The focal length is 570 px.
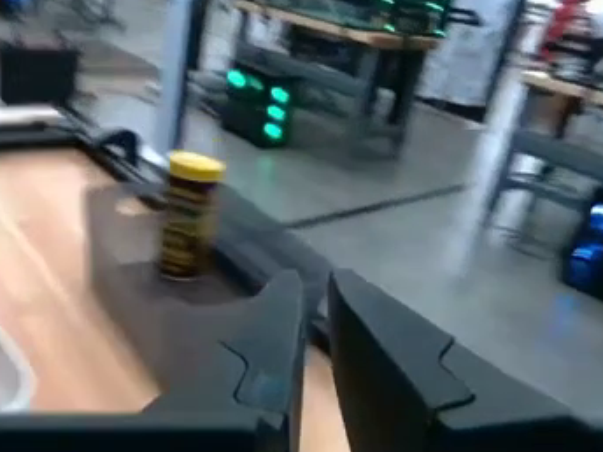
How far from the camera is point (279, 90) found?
12.590 ft

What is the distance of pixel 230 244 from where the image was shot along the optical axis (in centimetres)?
55.5

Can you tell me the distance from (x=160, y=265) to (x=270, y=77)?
3454mm

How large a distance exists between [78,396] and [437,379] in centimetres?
35.8

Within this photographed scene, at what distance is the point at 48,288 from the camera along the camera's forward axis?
18.37 inches

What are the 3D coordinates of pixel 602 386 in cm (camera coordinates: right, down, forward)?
(109.3, 58.5, 219.3)

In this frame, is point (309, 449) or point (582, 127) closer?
point (309, 449)

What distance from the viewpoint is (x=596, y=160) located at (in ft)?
9.459

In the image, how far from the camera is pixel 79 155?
768mm

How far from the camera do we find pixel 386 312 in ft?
0.283

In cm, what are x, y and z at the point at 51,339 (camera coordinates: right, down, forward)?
(-18.8, 8.5, 41.3)

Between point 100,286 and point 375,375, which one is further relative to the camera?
point 100,286

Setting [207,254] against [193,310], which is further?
[207,254]

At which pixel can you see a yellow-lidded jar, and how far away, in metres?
(190, 212), 0.511 metres

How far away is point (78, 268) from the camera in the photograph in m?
0.504

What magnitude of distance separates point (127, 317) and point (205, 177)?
0.146 meters

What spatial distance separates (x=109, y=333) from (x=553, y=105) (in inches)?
125.46

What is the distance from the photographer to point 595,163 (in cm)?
288.9
